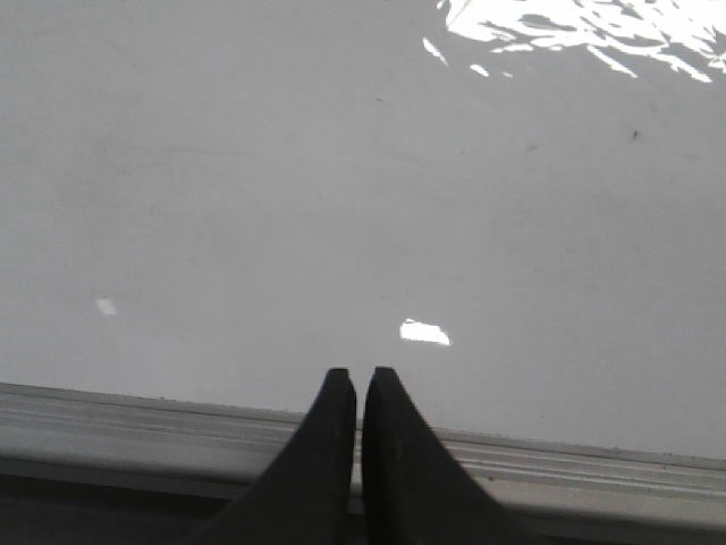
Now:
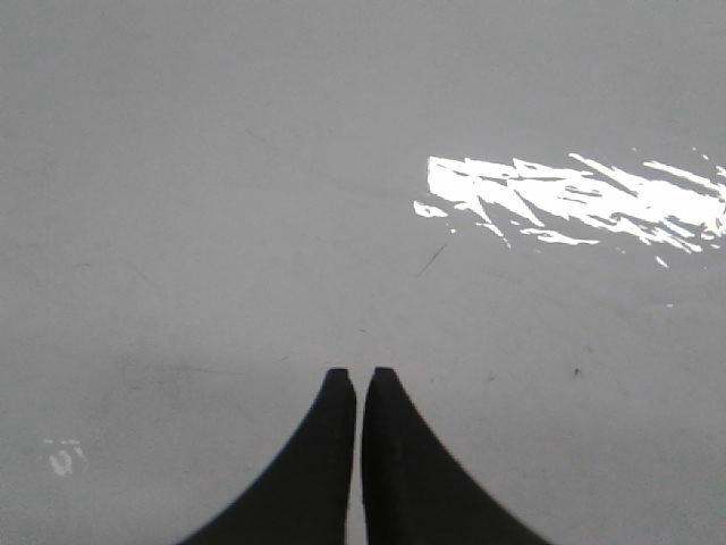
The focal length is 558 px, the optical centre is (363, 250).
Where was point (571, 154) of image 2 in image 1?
out of view
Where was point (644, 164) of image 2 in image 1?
out of view
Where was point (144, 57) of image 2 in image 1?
out of view
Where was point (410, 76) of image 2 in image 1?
out of view
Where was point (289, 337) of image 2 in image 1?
[293, 111]
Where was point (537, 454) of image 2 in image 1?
[582, 228]
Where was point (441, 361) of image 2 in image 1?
[473, 131]
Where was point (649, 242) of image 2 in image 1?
out of view
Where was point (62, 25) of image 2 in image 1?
out of view
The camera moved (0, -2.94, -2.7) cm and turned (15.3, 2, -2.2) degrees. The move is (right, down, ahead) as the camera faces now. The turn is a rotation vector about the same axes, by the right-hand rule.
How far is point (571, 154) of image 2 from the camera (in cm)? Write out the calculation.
Same point in image 1: out of view, so can't triangulate
Depth by eye ≈ 24.1 cm
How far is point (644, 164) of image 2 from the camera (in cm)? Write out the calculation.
Same point in image 1: out of view, so can't triangulate
Depth by eye ≈ 23.9 cm
